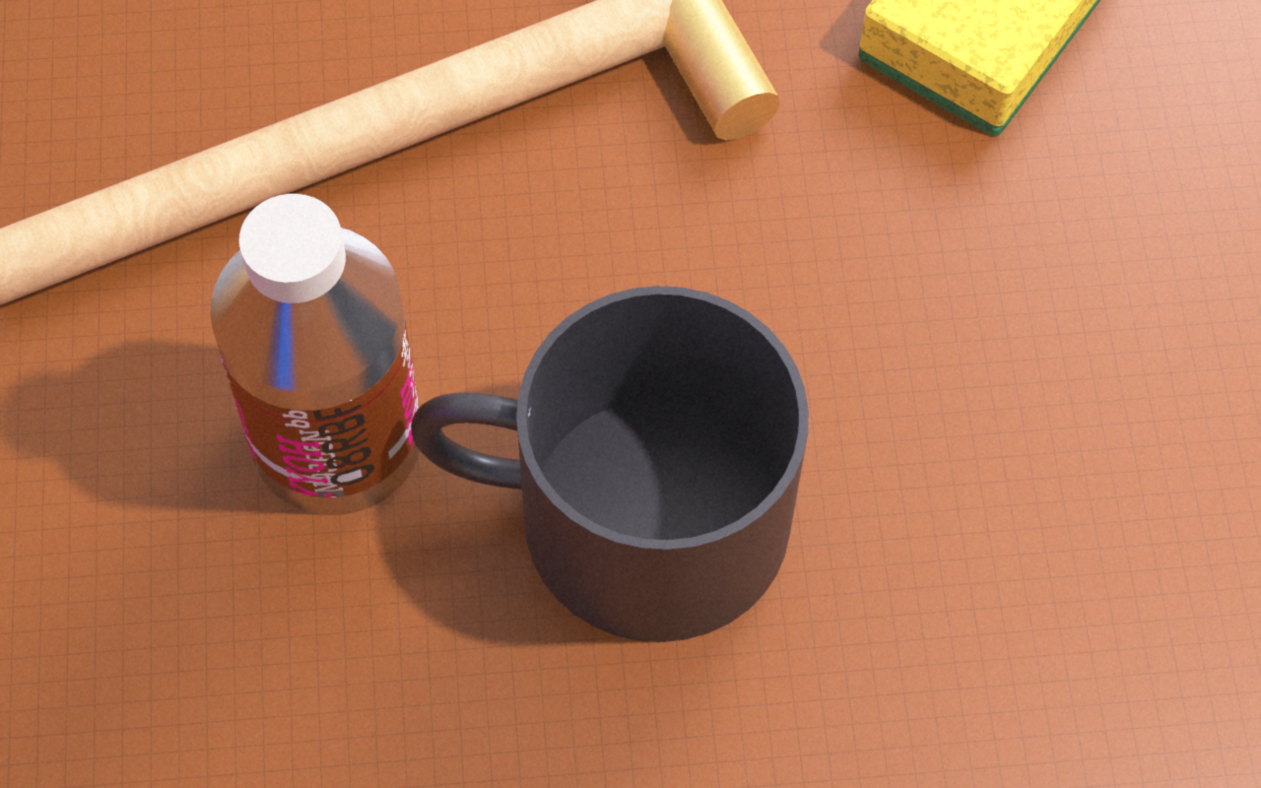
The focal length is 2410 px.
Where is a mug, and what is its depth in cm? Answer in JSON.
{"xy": [646, 459], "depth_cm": 82.8}
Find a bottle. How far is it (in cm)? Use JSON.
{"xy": [317, 358], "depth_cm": 73.1}
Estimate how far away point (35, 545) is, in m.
0.816
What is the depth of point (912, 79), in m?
0.896
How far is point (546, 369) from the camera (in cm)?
77.0
